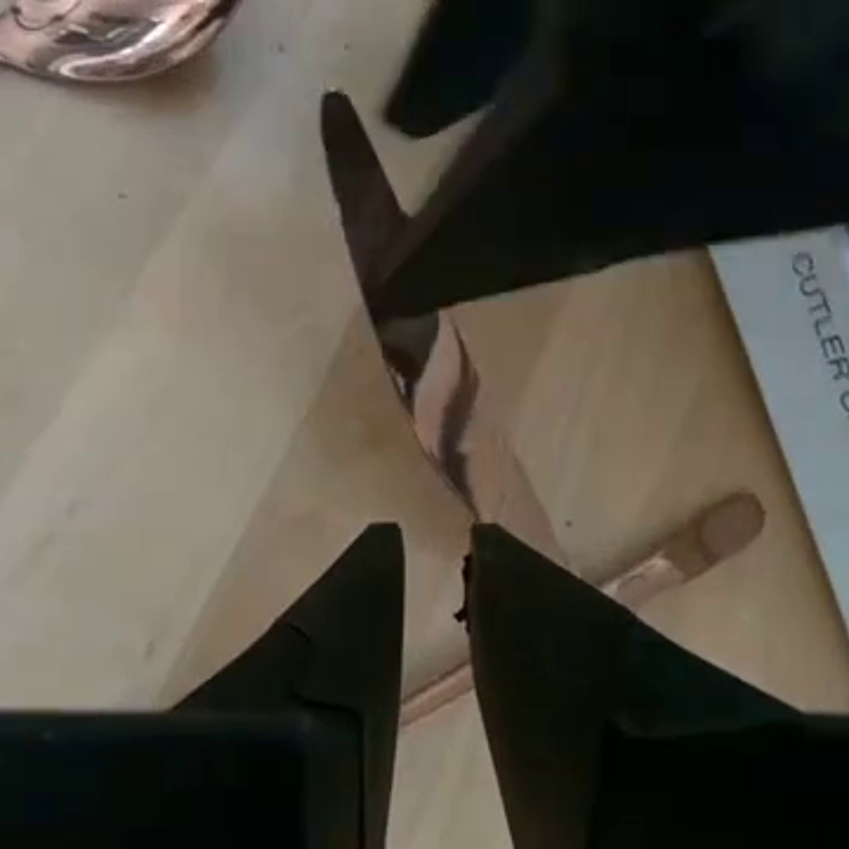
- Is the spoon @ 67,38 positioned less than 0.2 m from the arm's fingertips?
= yes
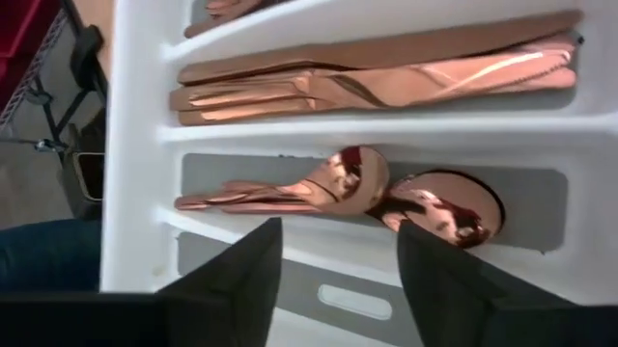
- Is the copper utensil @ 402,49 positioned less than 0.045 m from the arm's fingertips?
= no
